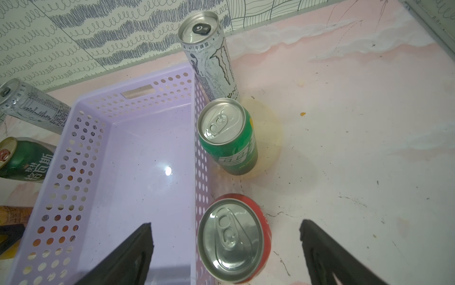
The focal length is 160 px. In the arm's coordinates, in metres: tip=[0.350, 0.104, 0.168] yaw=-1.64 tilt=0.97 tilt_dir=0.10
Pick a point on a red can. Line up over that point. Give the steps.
Red can: at (234, 239)
Spot straight below the gripper: (237, 230)
Offset right in the image ≈ -0.003 m
Offset up in the image ≈ -0.005 m
Image right, in the arm's axes = (cos(yaw), sin(yaw)) = (cos(-1.64), sin(-1.64)) = (-0.069, -0.998)
Image up, in the arm's axes = (-sin(yaw), cos(yaw)) = (0.998, -0.069)
Move = offset right * image right + offset up * image up = -0.003 * (-0.069, -0.998) + (-0.005) * (0.998, -0.069) = (-0.005, 0.003) m
Goal = tip + move = (0.350, 0.104) + (-0.005, 0.003) = (0.345, 0.107) m
Length of the move = sqrt((-0.005)^2 + 0.003^2) = 0.006 m
Already lined up (within 0.02 m)? 0.006 < 0.02, so yes
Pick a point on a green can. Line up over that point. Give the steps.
Green can: at (227, 138)
Spot straight below the gripper: (237, 230)
Offset right in the image ≈ -0.007 m
Offset up in the image ≈ 0.078 m
Image right, in the arm's axes = (cos(yaw), sin(yaw)) = (cos(-1.64), sin(-1.64)) = (-0.069, -0.998)
Image up, in the arm's axes = (-sin(yaw), cos(yaw)) = (0.998, -0.069)
Move = offset right * image right + offset up * image up = -0.007 * (-0.069, -0.998) + 0.078 * (0.998, -0.069) = (0.078, 0.002) m
Goal = tip + move = (0.350, 0.104) + (0.078, 0.002) = (0.428, 0.106) m
Length of the move = sqrt(0.078^2 + 0.002^2) = 0.078 m
Already lined up (within 0.02 m)? 0.078 >= 0.02, so no
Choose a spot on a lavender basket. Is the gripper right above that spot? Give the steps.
Lavender basket: at (74, 173)
Spot straight below the gripper: (237, 230)
Offset right in the image ≈ -0.305 m
Offset up in the image ≈ 0.082 m
Image right, in the arm's axes = (cos(yaw), sin(yaw)) = (cos(-1.64), sin(-1.64)) = (-0.069, -0.998)
Image up, in the arm's axes = (-sin(yaw), cos(yaw)) = (0.998, -0.069)
Move = offset right * image right + offset up * image up = -0.305 * (-0.069, -0.998) + 0.082 * (0.998, -0.069) = (0.103, 0.299) m
Goal = tip + move = (0.350, 0.104) + (0.103, 0.299) = (0.453, 0.403) m
Length of the move = sqrt(0.103^2 + 0.299^2) = 0.316 m
Lined up (within 0.02 m)? 0.316 >= 0.02, so no
